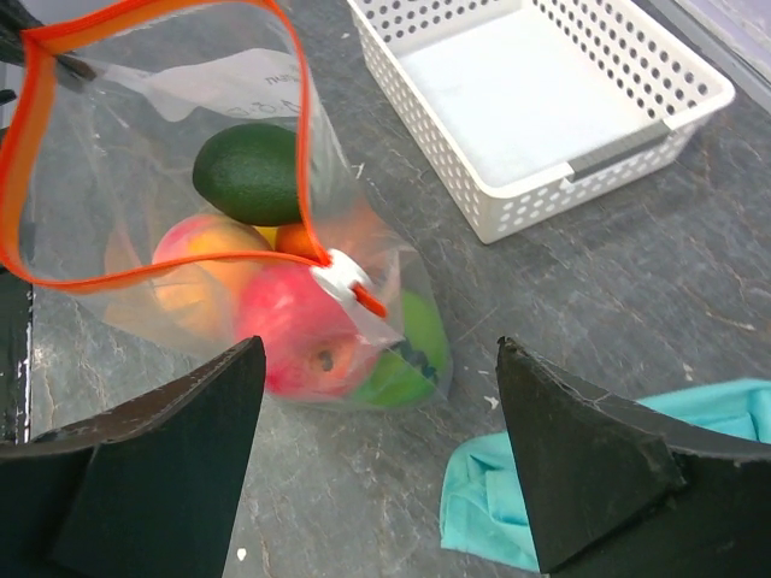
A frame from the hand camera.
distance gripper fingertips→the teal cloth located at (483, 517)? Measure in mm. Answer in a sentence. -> The teal cloth located at (483, 517) sits 204mm from the gripper's fingertips.
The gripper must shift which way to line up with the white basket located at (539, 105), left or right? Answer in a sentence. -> To grasp the white basket located at (539, 105), the jaws have to slide right.
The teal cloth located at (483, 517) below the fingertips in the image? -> Yes.
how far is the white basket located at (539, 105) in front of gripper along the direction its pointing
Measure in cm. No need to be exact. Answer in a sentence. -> The along-axis distance from the fingertips to the white basket located at (539, 105) works out to 35cm.
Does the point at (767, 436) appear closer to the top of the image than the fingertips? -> No.
